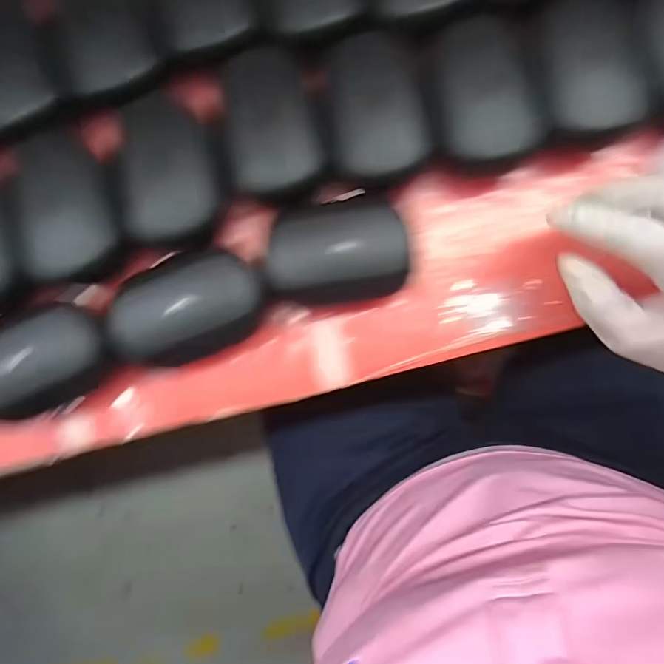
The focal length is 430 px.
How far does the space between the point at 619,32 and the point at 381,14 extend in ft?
0.430

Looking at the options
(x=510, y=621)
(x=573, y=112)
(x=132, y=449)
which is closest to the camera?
(x=510, y=621)

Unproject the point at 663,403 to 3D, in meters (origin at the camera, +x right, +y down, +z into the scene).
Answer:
(0.293, 0.063, 0.378)

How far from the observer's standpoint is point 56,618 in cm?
107.9

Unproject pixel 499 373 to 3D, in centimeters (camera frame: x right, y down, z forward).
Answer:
(19.8, 4.9, 50.6)

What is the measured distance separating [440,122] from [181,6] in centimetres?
16.0

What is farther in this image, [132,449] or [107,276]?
[132,449]

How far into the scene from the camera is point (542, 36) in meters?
0.237

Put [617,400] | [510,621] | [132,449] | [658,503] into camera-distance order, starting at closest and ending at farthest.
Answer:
[510,621] → [658,503] → [617,400] → [132,449]

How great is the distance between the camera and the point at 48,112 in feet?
0.782

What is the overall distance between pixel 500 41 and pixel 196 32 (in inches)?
6.76

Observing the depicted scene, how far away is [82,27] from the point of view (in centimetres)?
23.9

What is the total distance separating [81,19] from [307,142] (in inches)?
5.67

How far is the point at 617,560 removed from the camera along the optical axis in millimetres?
202

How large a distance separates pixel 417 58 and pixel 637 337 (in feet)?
0.627

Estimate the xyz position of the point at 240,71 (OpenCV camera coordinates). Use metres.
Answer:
(-0.051, -0.147, 0.240)

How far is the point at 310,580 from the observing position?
0.427 metres

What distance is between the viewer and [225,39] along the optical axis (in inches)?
9.52

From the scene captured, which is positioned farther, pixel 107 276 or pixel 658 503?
pixel 658 503

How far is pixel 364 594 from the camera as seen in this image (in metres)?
0.310

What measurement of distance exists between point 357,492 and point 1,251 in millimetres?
335

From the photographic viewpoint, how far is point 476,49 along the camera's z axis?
0.790ft

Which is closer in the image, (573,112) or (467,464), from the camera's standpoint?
(573,112)
